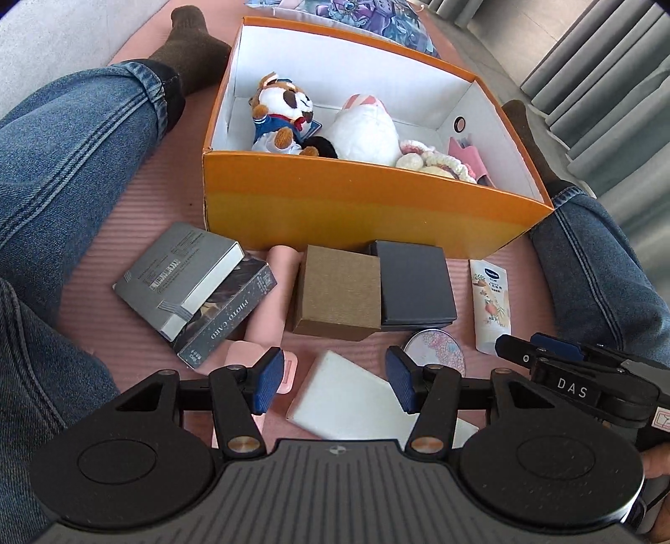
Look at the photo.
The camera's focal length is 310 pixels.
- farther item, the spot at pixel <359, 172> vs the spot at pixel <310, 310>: The spot at pixel <310, 310>
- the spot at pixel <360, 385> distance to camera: 22 cm
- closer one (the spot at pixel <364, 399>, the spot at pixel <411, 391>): The spot at pixel <411, 391>
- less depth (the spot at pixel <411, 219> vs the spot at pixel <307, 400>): The spot at pixel <307, 400>
